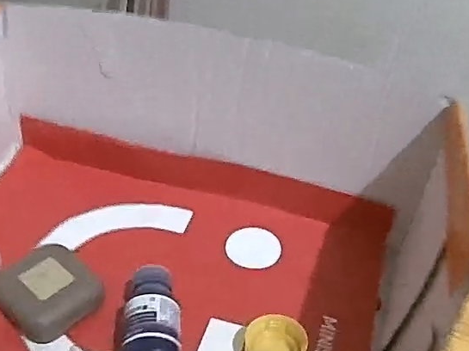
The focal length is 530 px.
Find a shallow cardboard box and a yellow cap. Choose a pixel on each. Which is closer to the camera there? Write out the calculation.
Shallow cardboard box: at (206, 85), depth: about 31.1 cm
Yellow cap: at (275, 341), depth: about 26.1 cm
Depths: 26.1 < 31.1
Closer to the camera: yellow cap
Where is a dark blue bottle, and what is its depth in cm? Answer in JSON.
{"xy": [152, 326], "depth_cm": 23.7}
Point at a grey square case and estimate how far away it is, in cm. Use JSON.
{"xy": [45, 289], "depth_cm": 25.1}
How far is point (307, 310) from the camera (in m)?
0.290
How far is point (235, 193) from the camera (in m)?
0.345
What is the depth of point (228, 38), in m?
0.290
